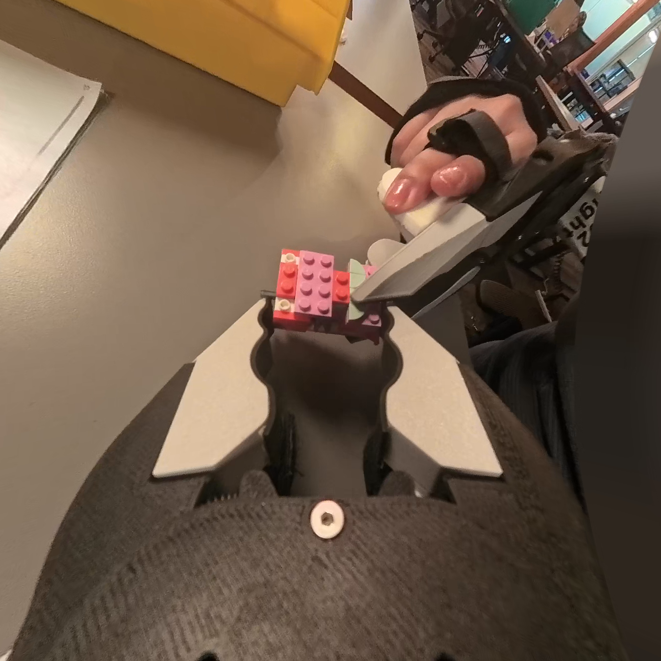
I'd like to know which is nearer the camera: the grey table at (143, 250) or the yellow bin at (250, 43). Reply in plain English.
Closer: the grey table

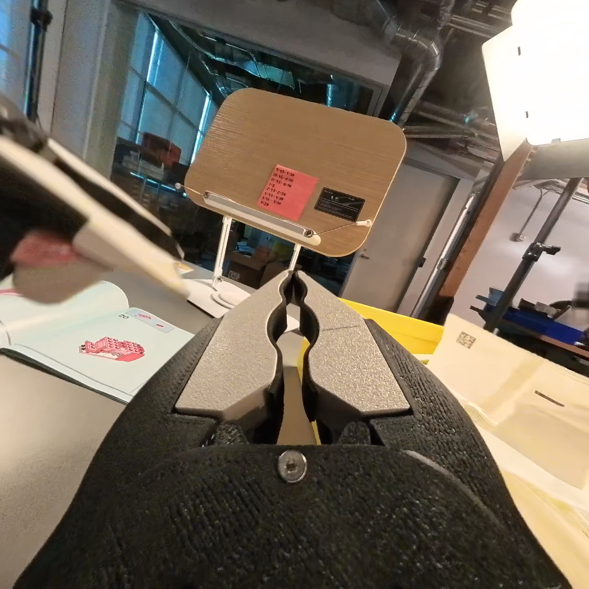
I'd like to know which is nearer the camera: the wooden board at (297, 166) or the open pale-blue instruction booklet at (105, 347). Reply in plain English.
Closer: the open pale-blue instruction booklet

